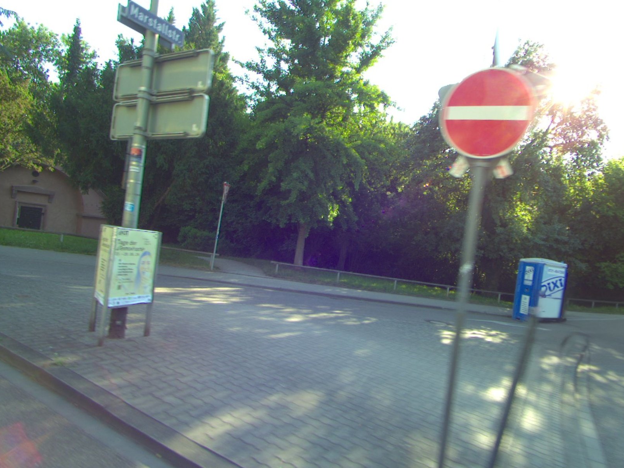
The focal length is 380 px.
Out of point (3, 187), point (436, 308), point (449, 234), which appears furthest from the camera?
point (3, 187)

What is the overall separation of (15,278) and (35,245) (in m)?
7.08

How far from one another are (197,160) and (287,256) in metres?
13.9

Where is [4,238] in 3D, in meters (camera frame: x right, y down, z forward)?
(-10.53, 0.16, 13.94)

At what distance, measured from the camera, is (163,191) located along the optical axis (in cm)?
1571

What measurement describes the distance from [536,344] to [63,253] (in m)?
14.6

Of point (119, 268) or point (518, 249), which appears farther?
point (518, 249)

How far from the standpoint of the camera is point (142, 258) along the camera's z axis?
4.73m

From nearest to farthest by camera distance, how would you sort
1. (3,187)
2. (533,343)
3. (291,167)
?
(533,343), (291,167), (3,187)

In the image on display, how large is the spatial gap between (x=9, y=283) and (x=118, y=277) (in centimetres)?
431

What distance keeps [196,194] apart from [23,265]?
5994 mm

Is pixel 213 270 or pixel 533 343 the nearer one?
pixel 533 343

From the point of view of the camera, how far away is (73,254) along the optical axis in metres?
13.7

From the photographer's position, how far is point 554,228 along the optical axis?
16.9 metres

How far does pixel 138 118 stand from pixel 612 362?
1015cm

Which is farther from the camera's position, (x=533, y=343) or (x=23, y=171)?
(x=23, y=171)

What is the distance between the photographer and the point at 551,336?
10.8 meters

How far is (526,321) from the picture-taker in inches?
524

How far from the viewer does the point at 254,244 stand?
32000mm

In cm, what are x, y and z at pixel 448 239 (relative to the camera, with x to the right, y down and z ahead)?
(689, 28, 1895)

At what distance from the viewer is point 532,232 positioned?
1828 centimetres

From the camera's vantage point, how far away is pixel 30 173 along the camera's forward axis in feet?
77.9

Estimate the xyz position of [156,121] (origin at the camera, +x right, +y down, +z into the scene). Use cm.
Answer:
(-185, -129, 476)
